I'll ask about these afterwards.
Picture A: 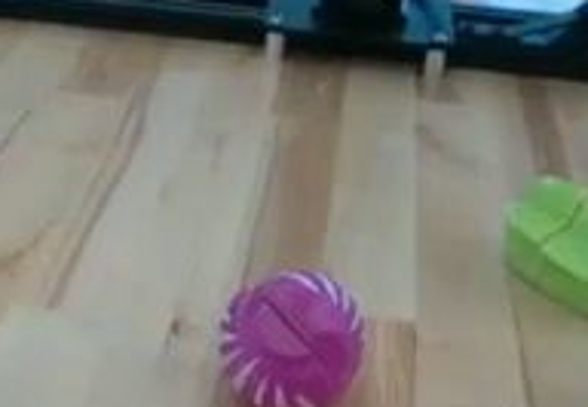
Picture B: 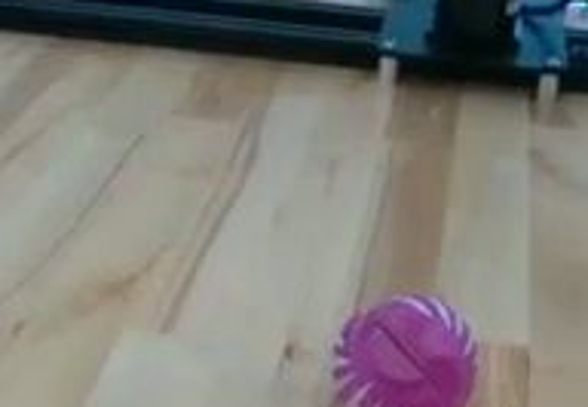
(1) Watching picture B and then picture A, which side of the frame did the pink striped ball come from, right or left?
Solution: right
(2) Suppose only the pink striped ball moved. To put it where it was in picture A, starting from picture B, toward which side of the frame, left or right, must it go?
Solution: left
